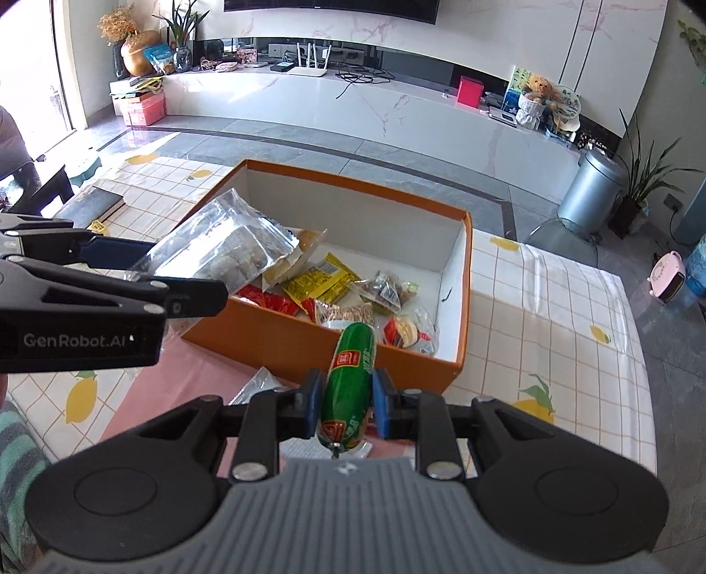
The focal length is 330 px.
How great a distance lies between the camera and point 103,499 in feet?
0.12

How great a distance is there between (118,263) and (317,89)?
1653 mm

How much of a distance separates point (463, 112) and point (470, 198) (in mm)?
437

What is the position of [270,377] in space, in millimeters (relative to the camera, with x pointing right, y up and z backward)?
(-80, -81, -324)

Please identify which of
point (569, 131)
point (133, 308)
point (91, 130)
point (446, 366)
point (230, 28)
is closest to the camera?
point (133, 308)

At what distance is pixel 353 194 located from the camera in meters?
0.39

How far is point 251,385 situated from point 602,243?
177.5 cm

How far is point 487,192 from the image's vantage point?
1.41 meters

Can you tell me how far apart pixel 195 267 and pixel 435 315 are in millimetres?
313

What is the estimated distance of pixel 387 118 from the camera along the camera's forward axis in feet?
4.83

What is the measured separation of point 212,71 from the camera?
4.873 feet

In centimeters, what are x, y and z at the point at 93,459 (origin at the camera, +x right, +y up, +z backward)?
(-5.4, -3.4, -4.8)

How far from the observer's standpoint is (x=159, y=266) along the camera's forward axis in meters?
0.17

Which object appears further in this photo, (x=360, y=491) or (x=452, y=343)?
(x=452, y=343)

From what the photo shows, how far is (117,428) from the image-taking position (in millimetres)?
271

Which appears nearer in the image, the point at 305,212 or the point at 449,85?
the point at 305,212

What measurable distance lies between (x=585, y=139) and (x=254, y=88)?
1825 millimetres

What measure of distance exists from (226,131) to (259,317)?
1.73 metres

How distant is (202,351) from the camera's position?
13.52 inches

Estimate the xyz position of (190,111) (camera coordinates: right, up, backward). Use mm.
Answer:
(-1015, 1194, -1697)

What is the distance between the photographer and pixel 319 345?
26.2cm

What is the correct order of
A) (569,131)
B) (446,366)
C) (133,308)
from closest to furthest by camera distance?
(133,308)
(446,366)
(569,131)
